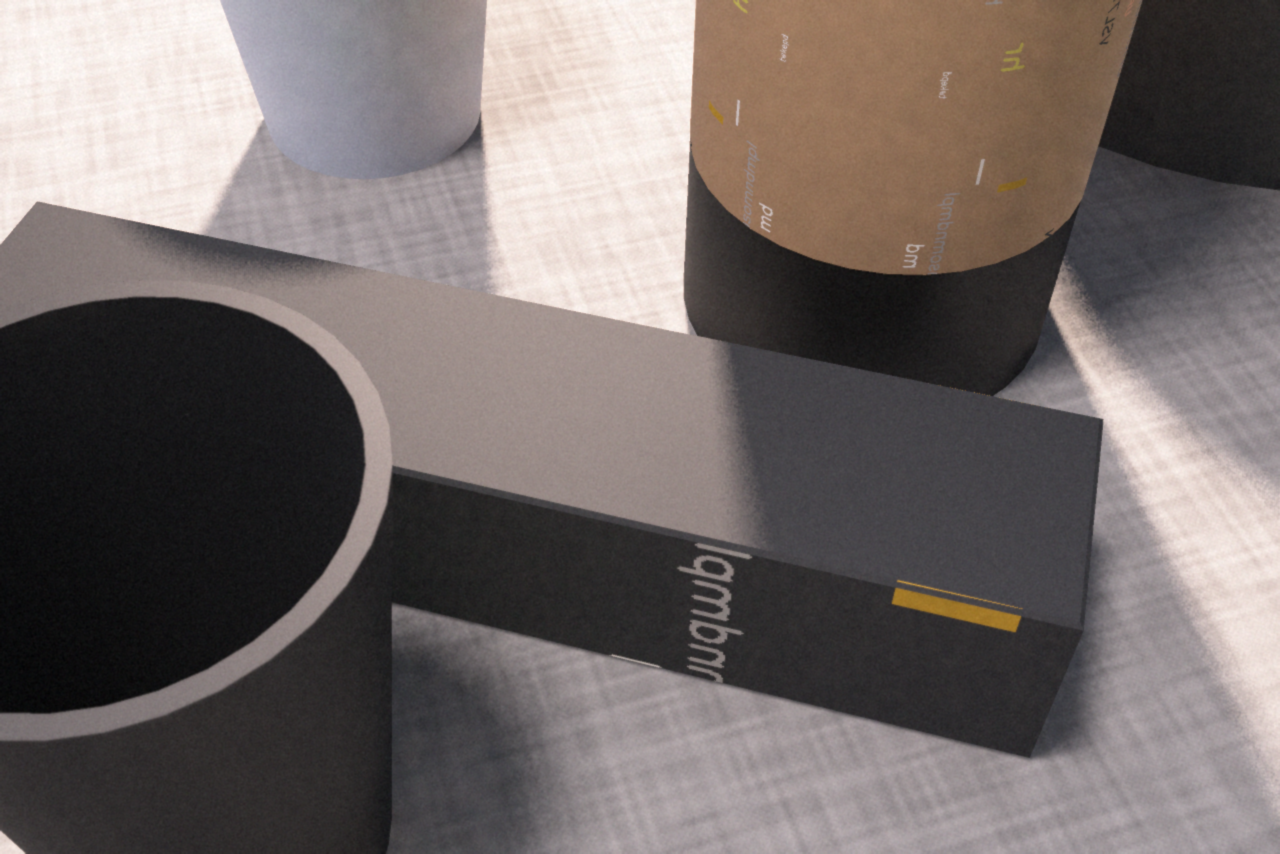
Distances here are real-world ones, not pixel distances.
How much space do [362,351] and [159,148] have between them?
12.7cm

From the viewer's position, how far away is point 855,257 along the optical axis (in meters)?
0.259

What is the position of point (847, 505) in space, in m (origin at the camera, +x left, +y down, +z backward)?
(-0.032, 0.012, -0.227)

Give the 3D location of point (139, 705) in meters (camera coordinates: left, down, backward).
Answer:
(0.050, 0.028, -0.148)

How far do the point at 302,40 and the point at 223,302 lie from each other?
136 mm

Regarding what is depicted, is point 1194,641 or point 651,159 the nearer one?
point 1194,641

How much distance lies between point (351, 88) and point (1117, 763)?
0.662 ft

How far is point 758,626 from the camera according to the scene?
23.5 cm

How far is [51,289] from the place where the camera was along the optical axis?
0.842 feet

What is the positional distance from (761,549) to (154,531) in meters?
0.088

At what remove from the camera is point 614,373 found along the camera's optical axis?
24.5cm

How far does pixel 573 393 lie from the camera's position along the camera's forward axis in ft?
0.794

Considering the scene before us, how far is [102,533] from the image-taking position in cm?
20.9

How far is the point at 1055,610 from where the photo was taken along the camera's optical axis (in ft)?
0.705

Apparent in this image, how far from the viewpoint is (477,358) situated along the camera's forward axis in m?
0.247

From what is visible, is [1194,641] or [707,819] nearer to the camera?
[707,819]

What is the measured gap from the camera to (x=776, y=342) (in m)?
0.282

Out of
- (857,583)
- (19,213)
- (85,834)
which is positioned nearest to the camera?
(85,834)

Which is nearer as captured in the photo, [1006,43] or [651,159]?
[1006,43]

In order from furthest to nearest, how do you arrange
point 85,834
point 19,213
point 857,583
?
point 19,213
point 857,583
point 85,834

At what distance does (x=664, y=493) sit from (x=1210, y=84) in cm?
17.5

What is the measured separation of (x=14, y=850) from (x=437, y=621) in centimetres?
7.5

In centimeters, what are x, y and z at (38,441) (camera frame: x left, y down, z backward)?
(7.9, 0.2, -19.5)
